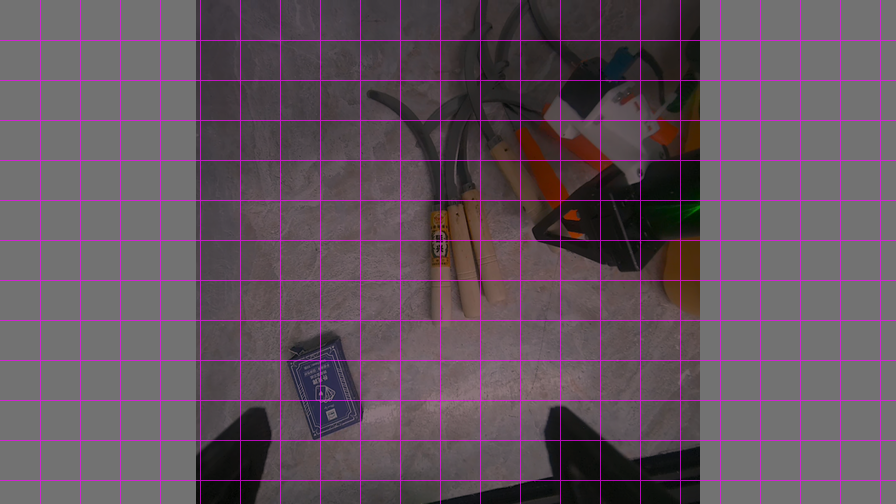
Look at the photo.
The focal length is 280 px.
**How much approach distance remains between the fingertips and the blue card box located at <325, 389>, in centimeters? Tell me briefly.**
Looks like 16.4 cm.

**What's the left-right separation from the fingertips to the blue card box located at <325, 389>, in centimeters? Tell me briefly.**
Probably 9.3 cm to the left.

